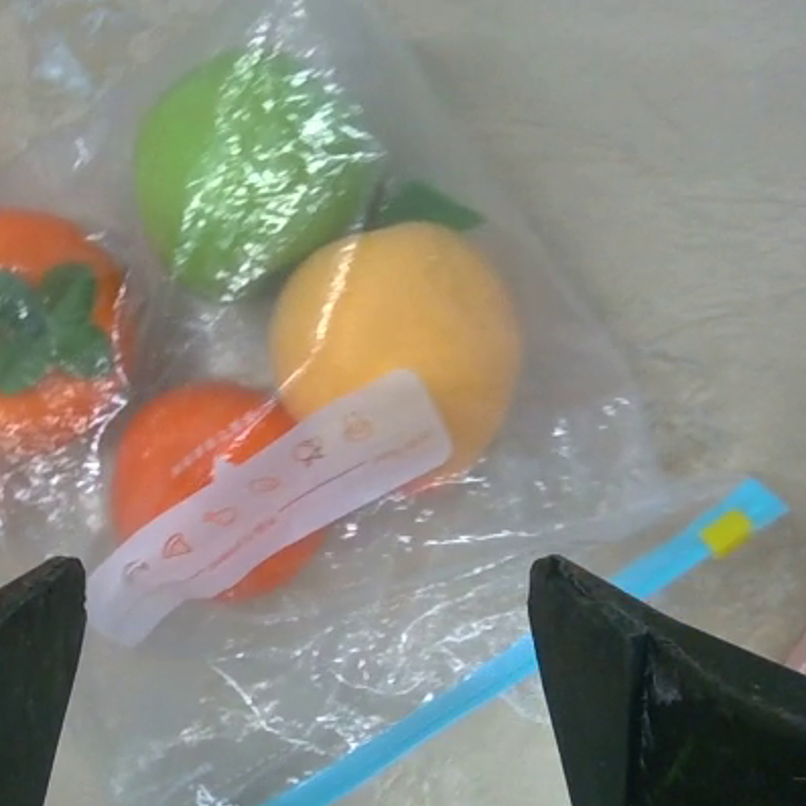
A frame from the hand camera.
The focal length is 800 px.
Assuming grippers parked at each side edge of the image and the closer one picks things up, will the left gripper pick up the blue zip strip?
Answer: No
Seen from the camera, to align the gripper with the blue zip strip, should I move the gripper left or right?
Answer: Right
If a pan meant to centre the green fruit at (254, 155) went the right way but far too far, which edge of the view would the green fruit at (254, 155) drift toward, right or left?
Answer: Right
